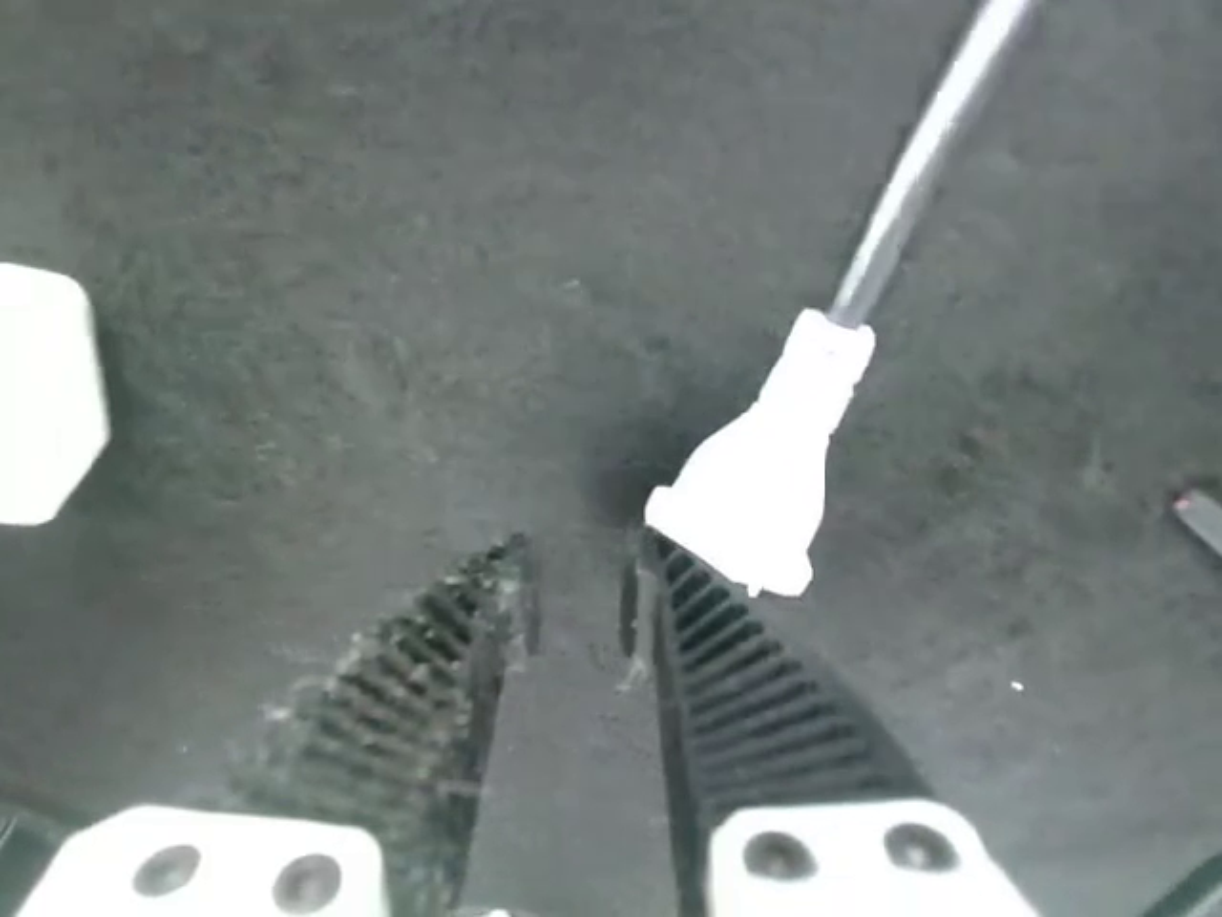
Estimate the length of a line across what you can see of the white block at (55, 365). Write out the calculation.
Actual size ≈ 3.2 cm
Edges: (55, 274), (55, 516)
Size in the image = 516 − 274 = 242 px
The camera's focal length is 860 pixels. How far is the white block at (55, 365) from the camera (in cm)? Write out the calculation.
Distance from the camera = focal length × actual size / size in the image = 860 × 3.2 / 242 = 11.4 cm
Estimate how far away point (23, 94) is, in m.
0.098
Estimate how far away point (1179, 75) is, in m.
0.090
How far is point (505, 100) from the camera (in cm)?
9.6
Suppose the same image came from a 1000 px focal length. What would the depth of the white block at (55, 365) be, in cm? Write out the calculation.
Distance from the camera = focal length × actual size / size in the image = 1000 × 3.2 / 242 = 13.2 cm
